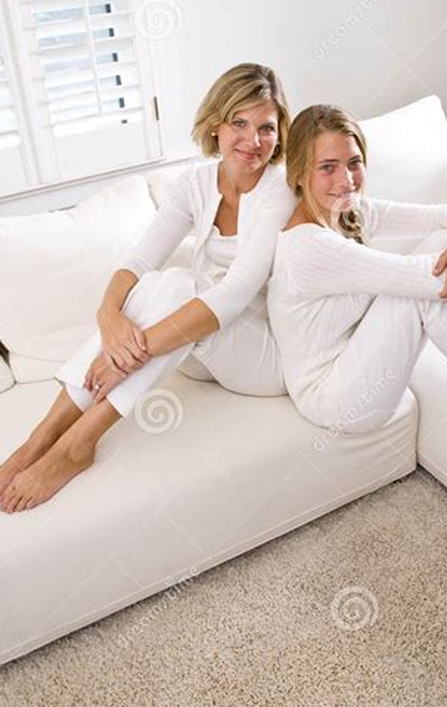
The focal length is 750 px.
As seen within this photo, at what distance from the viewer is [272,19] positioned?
2425mm

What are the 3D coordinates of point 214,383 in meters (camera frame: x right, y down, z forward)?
(-0.02, 0.07, 1.87)

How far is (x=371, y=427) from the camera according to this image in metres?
1.71

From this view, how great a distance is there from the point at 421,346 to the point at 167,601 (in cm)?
79

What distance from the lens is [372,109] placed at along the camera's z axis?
2.74 meters

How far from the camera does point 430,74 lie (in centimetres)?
279

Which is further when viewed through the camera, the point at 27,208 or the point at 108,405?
the point at 27,208

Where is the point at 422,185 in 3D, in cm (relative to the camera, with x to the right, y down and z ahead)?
(61, -52, 226)

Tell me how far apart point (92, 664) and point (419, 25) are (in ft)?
7.75

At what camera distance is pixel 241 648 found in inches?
61.8

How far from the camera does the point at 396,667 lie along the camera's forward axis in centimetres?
149

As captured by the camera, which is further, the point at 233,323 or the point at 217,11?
the point at 217,11

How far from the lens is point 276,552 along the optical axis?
177 cm

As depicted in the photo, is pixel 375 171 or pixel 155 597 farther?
pixel 375 171

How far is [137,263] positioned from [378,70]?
1409 millimetres

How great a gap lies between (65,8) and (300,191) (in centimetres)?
97

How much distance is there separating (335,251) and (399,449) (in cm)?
57

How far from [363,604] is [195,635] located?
14.4 inches

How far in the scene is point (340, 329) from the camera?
166cm

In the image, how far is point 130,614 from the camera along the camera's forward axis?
1.67 metres

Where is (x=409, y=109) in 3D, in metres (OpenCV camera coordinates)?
(0.59, -0.78, 2.34)
